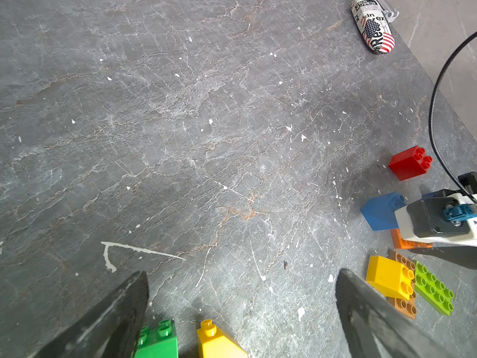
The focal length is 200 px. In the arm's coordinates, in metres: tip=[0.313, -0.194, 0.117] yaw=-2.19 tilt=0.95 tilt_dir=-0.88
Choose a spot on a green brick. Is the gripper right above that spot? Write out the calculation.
Green brick: pixel (157, 339)
Spot straight below the gripper: (204, 278)
Error right in the image ≈ -0.034 m
Error up in the image ≈ -0.033 m
Image right, in the arm's axes = (cos(yaw), sin(yaw)) = (cos(-2.19), sin(-2.19)) = (-0.580, -0.814)
Image up, in the arm's axes = (-sin(yaw), cos(yaw)) = (0.814, -0.580)
Move = error right × image right + error up × image up = -0.034 × (-0.580, -0.814) + (-0.033) × (0.814, -0.580) = (-0.007, 0.047) m
Goal = tip + move = (0.313, -0.194) + (-0.007, 0.047) = (0.306, -0.147) m
Distance to move = √((-0.007)² + 0.047²) = 0.048 m
Lined up (within 0.02 m)? 0.048 ≥ 0.02, so no
